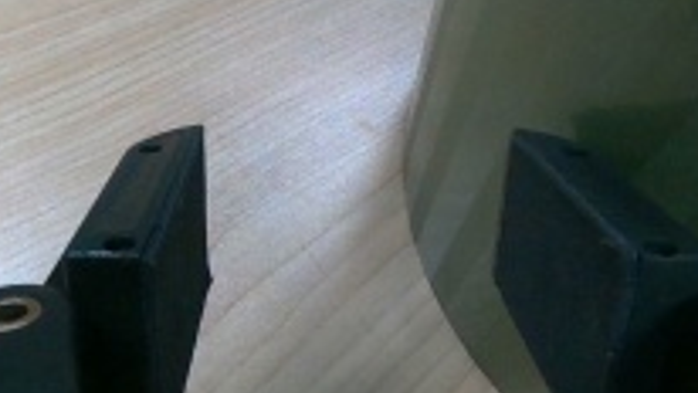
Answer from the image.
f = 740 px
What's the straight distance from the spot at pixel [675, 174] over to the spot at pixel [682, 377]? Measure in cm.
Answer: Straight line: 2.6 cm.
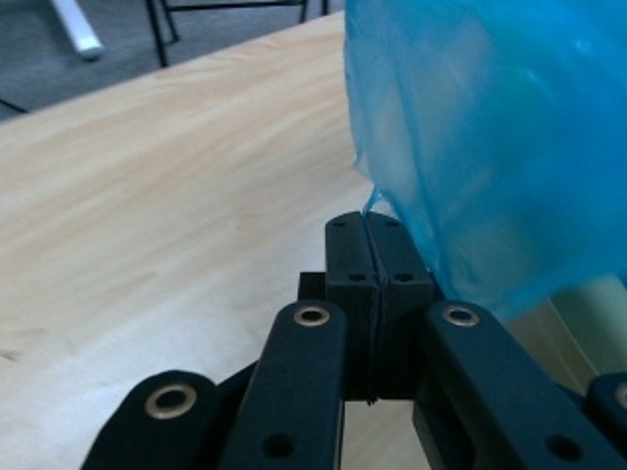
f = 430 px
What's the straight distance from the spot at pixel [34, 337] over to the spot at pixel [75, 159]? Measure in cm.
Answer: Straight line: 14.5 cm.
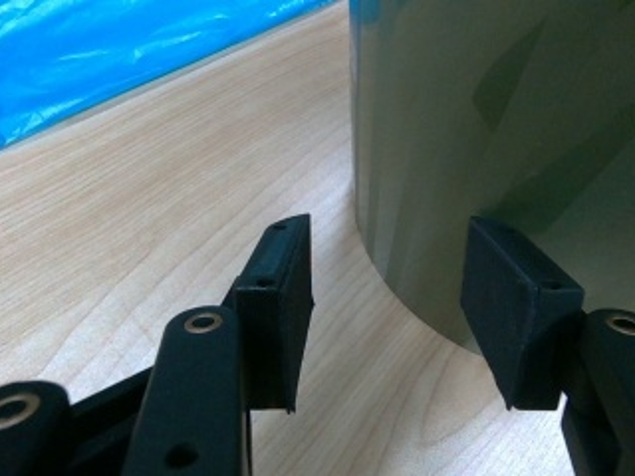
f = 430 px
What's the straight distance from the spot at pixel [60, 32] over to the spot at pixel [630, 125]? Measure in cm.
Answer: Straight line: 29.4 cm.
